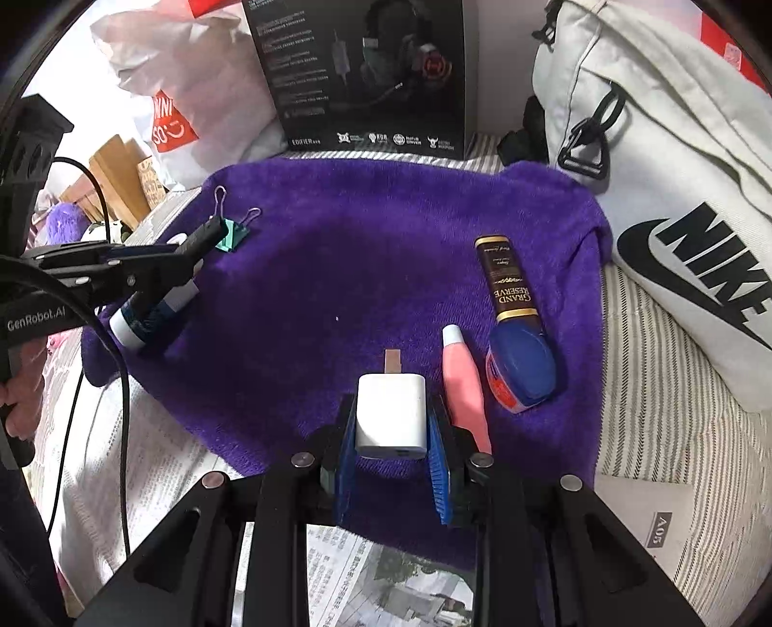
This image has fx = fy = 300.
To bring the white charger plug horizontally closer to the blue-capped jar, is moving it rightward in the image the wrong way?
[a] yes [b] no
b

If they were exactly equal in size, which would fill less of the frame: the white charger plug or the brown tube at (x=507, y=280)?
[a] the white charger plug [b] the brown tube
b

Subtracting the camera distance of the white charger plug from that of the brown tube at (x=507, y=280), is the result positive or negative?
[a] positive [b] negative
a

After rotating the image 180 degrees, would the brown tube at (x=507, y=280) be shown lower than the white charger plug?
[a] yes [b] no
a

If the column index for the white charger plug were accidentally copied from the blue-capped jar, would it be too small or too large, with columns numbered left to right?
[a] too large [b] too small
a

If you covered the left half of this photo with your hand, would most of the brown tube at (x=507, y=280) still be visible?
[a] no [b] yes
b

